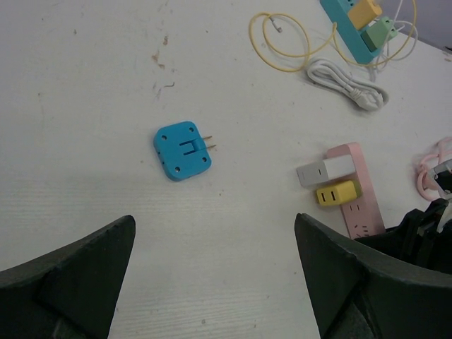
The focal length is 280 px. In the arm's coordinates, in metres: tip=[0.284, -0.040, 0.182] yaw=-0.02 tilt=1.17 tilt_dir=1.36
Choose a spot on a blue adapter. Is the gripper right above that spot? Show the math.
Blue adapter: pixel (183, 149)
Spot straight below the gripper: (157, 235)
Offset right in the image ≈ 0.020 m
Offset up in the image ≈ 0.096 m
Image right, in the arm's axes = (cos(yaw), sin(yaw)) = (cos(-0.02), sin(-0.02)) = (1.000, -0.020)
Image up, in the arm's axes = (-sin(yaw), cos(yaw)) = (0.020, 1.000)
Move = offset right · image right + offset up · image up = 0.020 · (1.000, -0.020) + 0.096 · (0.020, 1.000) = (0.022, 0.096) m
Goal = tip + move = (0.284, -0.040) + (0.022, 0.096) = (0.306, 0.056) m
Distance to move = √(0.022² + 0.096²) = 0.098 m
Lined up (within 0.02 m)? 0.098 ≥ 0.02, so no
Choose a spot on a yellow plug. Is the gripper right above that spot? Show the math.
Yellow plug: pixel (337, 194)
Spot straight below the gripper: (157, 235)
Offset right in the image ≈ 0.223 m
Offset up in the image ≈ 0.054 m
Image right, in the arm's axes = (cos(yaw), sin(yaw)) = (cos(-0.02), sin(-0.02)) = (1.000, -0.020)
Image up, in the arm's axes = (-sin(yaw), cos(yaw)) = (0.020, 1.000)
Move = offset right · image right + offset up · image up = 0.223 · (1.000, -0.020) + 0.054 · (0.020, 1.000) = (0.224, 0.050) m
Goal = tip + move = (0.284, -0.040) + (0.224, 0.050) = (0.508, 0.010) m
Distance to move = √(0.224² + 0.050²) = 0.230 m
Lined up (within 0.02 m)? 0.230 ≥ 0.02, so no
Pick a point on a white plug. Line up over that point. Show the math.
White plug: pixel (323, 171)
Spot straight below the gripper: (157, 235)
Offset right in the image ≈ 0.204 m
Offset up in the image ≈ 0.084 m
Image right, in the arm's axes = (cos(yaw), sin(yaw)) = (cos(-0.02), sin(-0.02)) = (1.000, -0.020)
Image up, in the arm's axes = (-sin(yaw), cos(yaw)) = (0.020, 1.000)
Move = offset right · image right + offset up · image up = 0.204 · (1.000, -0.020) + 0.084 · (0.020, 1.000) = (0.206, 0.080) m
Goal = tip + move = (0.284, -0.040) + (0.206, 0.080) = (0.490, 0.040) m
Distance to move = √(0.206² + 0.080²) = 0.221 m
Lined up before the move (within 0.02 m)? 0.221 ≥ 0.02, so no
